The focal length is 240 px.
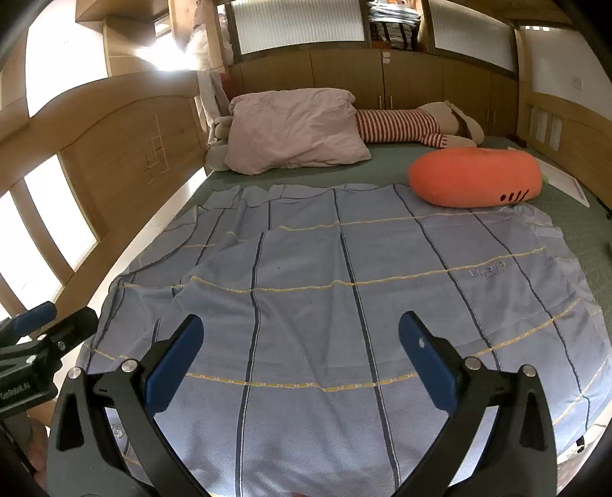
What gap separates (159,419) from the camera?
0.198 meters

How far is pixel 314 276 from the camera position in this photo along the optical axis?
0.367 meters

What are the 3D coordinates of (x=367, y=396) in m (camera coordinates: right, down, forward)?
(0.070, 0.162, 0.216)

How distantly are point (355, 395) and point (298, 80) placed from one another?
51.84 inches

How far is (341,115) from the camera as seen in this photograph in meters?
0.771

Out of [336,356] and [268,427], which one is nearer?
[268,427]

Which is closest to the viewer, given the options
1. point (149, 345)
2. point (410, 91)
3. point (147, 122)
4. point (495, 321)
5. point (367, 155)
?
point (495, 321)

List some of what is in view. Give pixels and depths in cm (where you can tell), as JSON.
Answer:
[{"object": "striped plush toy", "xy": [401, 126], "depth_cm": 82.6}, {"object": "orange cushion", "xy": [474, 176], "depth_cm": 39.4}, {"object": "pink pillow", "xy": [298, 130], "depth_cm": 71.7}, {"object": "wooden bed rail", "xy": [96, 172]}]

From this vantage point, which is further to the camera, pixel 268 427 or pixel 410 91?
pixel 410 91

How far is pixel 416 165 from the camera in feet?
1.526

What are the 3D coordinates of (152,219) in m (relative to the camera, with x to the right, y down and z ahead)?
(-0.428, -0.083, 0.567)

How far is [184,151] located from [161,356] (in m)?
0.840

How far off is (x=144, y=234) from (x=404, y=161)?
2.722 ft

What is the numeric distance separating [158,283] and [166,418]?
0.266 m

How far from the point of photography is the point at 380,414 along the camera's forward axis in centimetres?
19.5

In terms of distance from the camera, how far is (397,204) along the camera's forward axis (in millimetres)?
497

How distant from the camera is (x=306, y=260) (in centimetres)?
39.4

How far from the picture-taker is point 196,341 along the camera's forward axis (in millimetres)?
99
